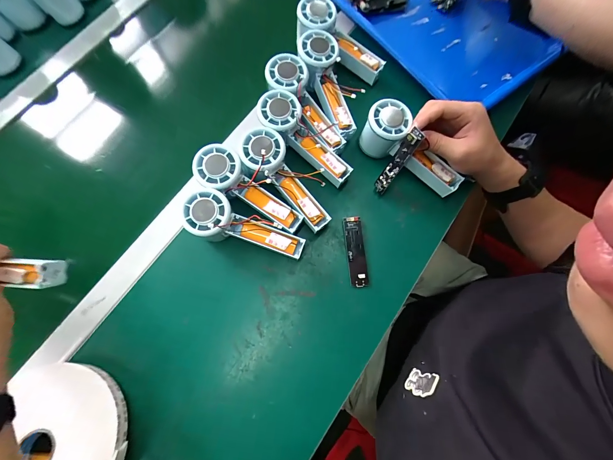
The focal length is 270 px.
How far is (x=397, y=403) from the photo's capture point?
245mm

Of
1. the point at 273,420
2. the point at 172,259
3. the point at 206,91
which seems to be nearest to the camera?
the point at 273,420

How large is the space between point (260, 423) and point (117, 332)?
0.698ft

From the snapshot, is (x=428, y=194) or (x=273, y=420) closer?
(x=273, y=420)

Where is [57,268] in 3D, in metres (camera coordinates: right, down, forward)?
(-0.265, 0.041, 0.287)

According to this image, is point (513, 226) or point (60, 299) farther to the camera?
point (60, 299)

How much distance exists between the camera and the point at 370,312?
1.122ft

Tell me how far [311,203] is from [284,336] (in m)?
0.17

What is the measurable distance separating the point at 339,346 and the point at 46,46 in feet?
2.33

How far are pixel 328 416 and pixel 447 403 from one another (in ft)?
0.56

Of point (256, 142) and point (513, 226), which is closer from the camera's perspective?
point (256, 142)

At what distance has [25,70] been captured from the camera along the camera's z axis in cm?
47.8

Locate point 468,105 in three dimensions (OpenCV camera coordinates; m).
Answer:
(0.189, -0.145, 0.314)

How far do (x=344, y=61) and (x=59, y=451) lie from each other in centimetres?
59.2

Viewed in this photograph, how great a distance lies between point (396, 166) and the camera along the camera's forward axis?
348mm

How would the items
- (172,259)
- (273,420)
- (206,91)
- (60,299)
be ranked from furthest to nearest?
1. (206,91)
2. (60,299)
3. (172,259)
4. (273,420)

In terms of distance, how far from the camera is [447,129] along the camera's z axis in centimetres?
33.7

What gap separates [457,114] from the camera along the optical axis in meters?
0.32

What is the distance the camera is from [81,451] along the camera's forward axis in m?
0.28

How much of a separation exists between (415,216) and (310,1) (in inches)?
13.58

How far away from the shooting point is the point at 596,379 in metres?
0.15

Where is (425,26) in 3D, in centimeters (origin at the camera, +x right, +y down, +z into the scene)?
(20.4, -35.1, 46.4)

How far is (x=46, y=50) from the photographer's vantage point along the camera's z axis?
48.4cm
